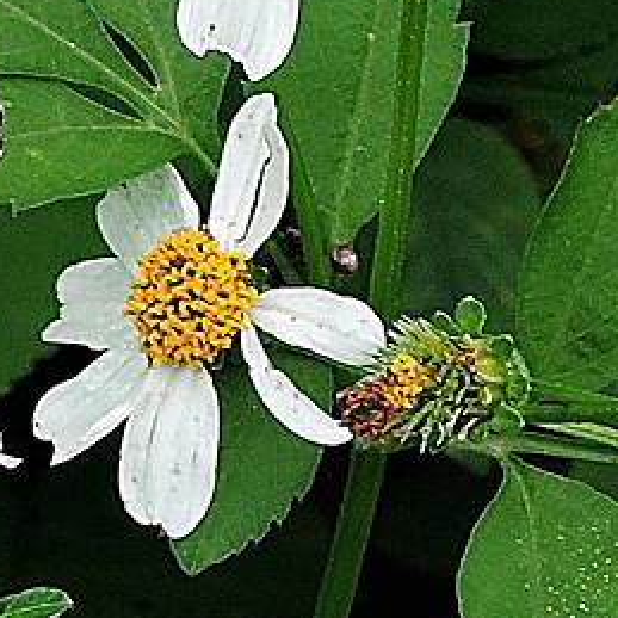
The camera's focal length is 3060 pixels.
the white daisy flower at [192, 328] breadth	3.1 centimetres
